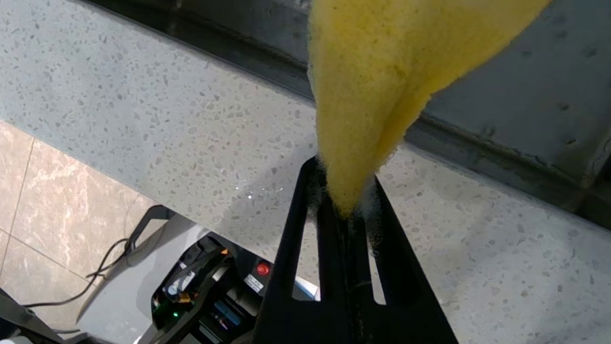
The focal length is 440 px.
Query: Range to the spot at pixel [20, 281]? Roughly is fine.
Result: Around 152 cm
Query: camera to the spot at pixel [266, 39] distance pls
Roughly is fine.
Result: Around 48 cm
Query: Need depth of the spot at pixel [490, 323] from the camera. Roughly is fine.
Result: Around 24 cm
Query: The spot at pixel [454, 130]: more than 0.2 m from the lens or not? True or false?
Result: True
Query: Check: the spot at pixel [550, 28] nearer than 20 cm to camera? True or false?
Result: False
